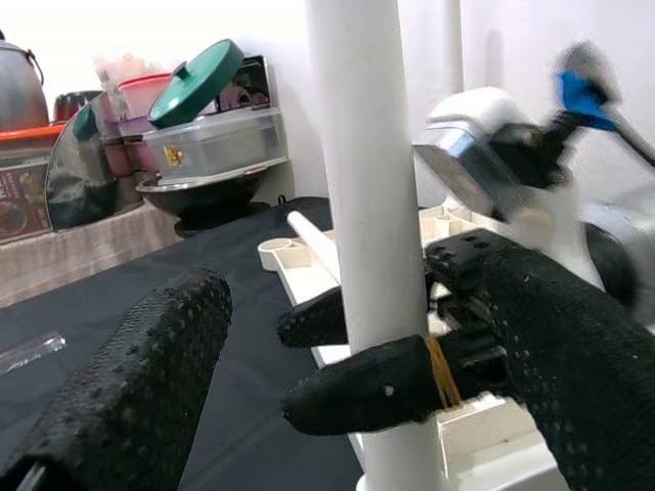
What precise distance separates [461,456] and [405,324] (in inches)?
5.54

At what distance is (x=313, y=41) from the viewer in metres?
0.148

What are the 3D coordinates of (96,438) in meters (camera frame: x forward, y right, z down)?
(0.061, -0.036, 0.030)

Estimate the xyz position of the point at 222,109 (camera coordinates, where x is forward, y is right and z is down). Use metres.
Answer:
(0.986, -0.268, -0.311)

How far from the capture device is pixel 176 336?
73 mm

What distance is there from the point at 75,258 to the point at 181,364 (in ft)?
3.814

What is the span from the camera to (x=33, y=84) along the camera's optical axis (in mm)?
1026

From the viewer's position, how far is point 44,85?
110.0 centimetres

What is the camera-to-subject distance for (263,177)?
3.409 ft

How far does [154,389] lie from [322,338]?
0.485 ft

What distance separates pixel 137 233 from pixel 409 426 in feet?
3.728

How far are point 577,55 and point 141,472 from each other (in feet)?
0.580

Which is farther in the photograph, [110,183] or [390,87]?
[110,183]

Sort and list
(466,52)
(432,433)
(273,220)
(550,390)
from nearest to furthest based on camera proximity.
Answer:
(550,390)
(432,433)
(466,52)
(273,220)

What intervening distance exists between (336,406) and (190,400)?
7.9 centimetres

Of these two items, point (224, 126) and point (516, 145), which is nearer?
point (516, 145)

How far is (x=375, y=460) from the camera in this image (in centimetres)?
17.1

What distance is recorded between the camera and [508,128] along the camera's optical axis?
14.8 centimetres

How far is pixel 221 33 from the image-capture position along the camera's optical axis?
1051 mm

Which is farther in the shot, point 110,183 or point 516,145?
point 110,183

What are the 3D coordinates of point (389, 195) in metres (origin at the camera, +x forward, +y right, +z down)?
(0.148, 0.020, -0.016)

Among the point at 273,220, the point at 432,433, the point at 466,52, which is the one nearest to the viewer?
the point at 432,433

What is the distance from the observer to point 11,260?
0.966m
